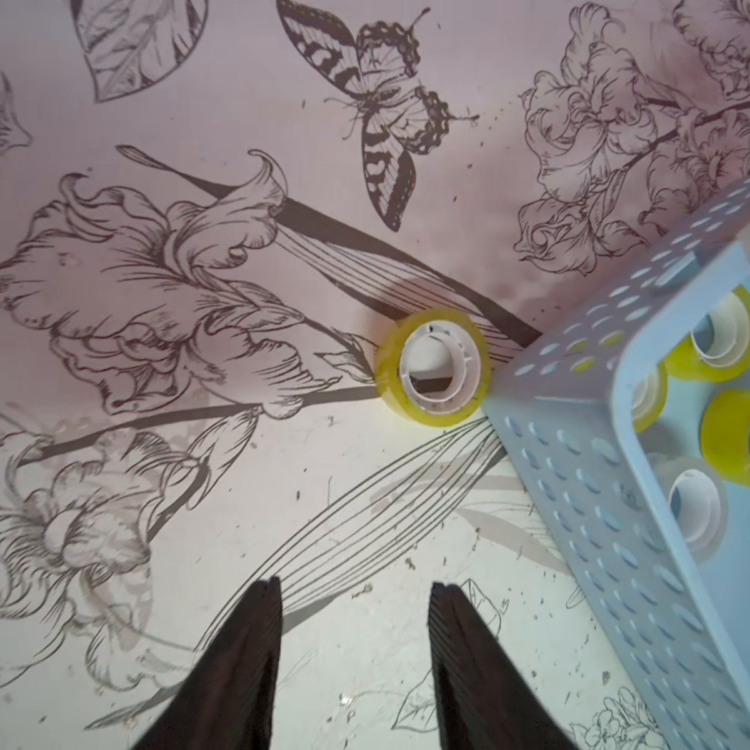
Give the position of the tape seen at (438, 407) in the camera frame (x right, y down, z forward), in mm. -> [32, 15, 172]
